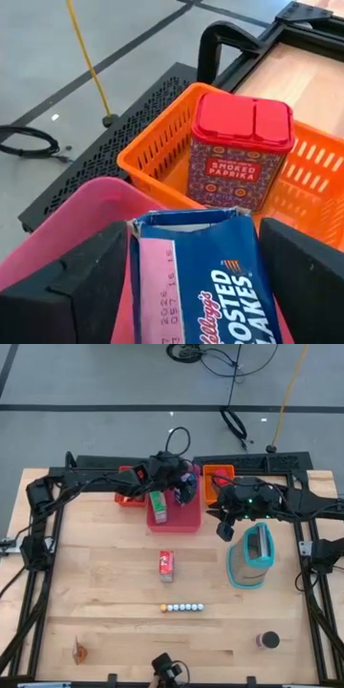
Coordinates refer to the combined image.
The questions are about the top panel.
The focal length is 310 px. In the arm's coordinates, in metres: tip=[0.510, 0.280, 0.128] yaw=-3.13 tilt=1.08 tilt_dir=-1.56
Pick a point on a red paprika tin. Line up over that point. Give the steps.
Red paprika tin: pixel (241, 152)
Spot straight below the gripper: (191, 228)
Offset right in the image ≈ 0.040 m
Offset up in the image ≈ 0.085 m
Image right, in the arm's axes = (cos(yaw), sin(yaw)) = (cos(-3.13), sin(-3.13)) = (-1.000, -0.012)
Image up, in the arm's axes = (-sin(yaw), cos(yaw)) = (0.012, -1.000)
Move = offset right × image right + offset up × image up = 0.040 × (-1.000, -0.012) + 0.085 × (0.012, -1.000) = (-0.039, -0.085) m
Target = tip + move = (0.510, 0.280) + (-0.039, -0.085) = (0.471, 0.195) m
Distance to move = √((-0.039)² + (-0.085)²) = 0.094 m
Already lined up (within 0.02 m)? 0.094 ≥ 0.02, so no
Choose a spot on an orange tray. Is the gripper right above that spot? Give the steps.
Orange tray: pixel (323, 157)
Spot straight below the gripper: (191, 228)
Offset right in the image ≈ 0.112 m
Offset up in the image ≈ 0.108 m
Image right, in the arm's axes = (cos(yaw), sin(yaw)) = (cos(-3.13), sin(-3.13)) = (-1.000, -0.012)
Image up, in the arm's axes = (-sin(yaw), cos(yaw)) = (0.012, -1.000)
Move = offset right × image right + offset up × image up = 0.112 × (-1.000, -0.012) + 0.108 × (0.012, -1.000) = (-0.111, -0.109) m
Target = tip + move = (0.510, 0.280) + (-0.111, -0.109) = (0.399, 0.171) m
Distance to move = √((-0.111)² + (-0.109)²) = 0.156 m
Lined up (within 0.02 m)? 0.156 ≥ 0.02, so no
